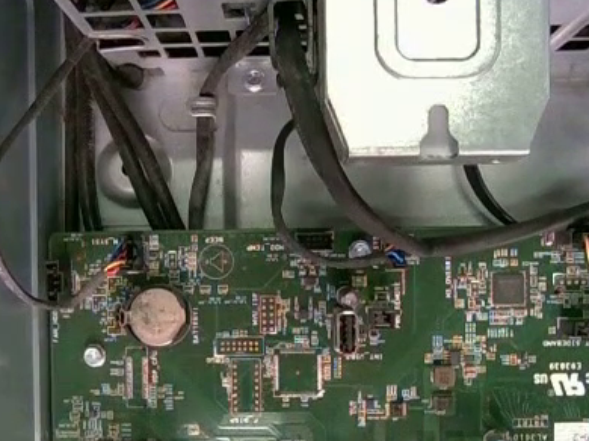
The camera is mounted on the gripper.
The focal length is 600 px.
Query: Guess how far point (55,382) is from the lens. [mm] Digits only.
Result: 206
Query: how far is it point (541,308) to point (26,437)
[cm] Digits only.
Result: 18.3
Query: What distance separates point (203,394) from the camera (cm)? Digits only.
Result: 20.6
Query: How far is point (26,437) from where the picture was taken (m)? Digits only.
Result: 0.192
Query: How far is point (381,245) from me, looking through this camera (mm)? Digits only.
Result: 211
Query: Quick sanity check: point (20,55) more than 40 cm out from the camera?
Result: no
